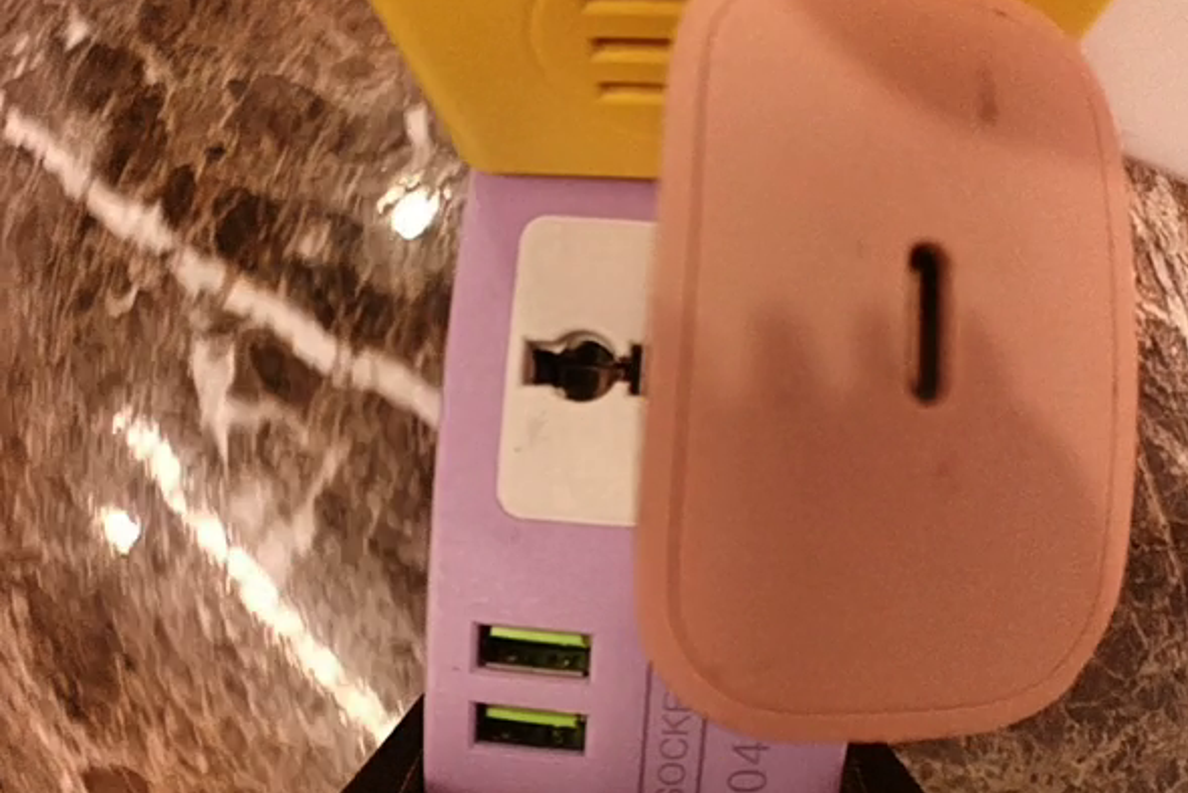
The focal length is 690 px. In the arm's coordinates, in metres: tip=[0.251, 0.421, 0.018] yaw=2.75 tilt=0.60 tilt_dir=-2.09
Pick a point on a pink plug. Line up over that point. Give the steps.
Pink plug: at (888, 350)
Going straight down, the gripper lands at: (628, 722)
Error right in the image ≈ 0.014 m
Error up in the image ≈ 0.046 m
Image right, in the arm's axes = (cos(yaw), sin(yaw)) = (cos(2.75), sin(2.75)) = (-0.924, 0.382)
Image up, in the arm's axes = (-sin(yaw), cos(yaw)) = (-0.382, -0.924)
Move = error right * image right + error up * image up = 0.014 * (-0.924, 0.382) + 0.046 * (-0.382, -0.924) = (-0.031, -0.037) m
New position = tip + move = (0.251, 0.421) + (-0.031, -0.037) = (0.220, 0.384) m
Length of the move = sqrt((-0.031)^2 + (-0.037)^2) = 0.048 m
Already lined up (within 0.02 m)? 0.048 >= 0.02, so no
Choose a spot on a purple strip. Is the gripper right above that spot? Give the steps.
Purple strip: at (557, 582)
Going straight down, the gripper lands at: (628, 722)
Error right in the image ≈ -0.009 m
Error up in the image ≈ 0.025 m
Image right, in the arm's axes = (cos(yaw), sin(yaw)) = (cos(2.75), sin(2.75)) = (-0.924, 0.382)
Image up, in the arm's axes = (-sin(yaw), cos(yaw)) = (-0.382, -0.924)
Move = error right * image right + error up * image up = -0.009 * (-0.924, 0.382) + 0.025 * (-0.382, -0.924) = (-0.001, -0.027) m
New position = tip + move = (0.251, 0.421) + (-0.001, -0.027) = (0.250, 0.394) m
Length of the move = sqrt((-0.001)^2 + (-0.027)^2) = 0.027 m
Lined up (within 0.02 m)? 0.027 >= 0.02, so no
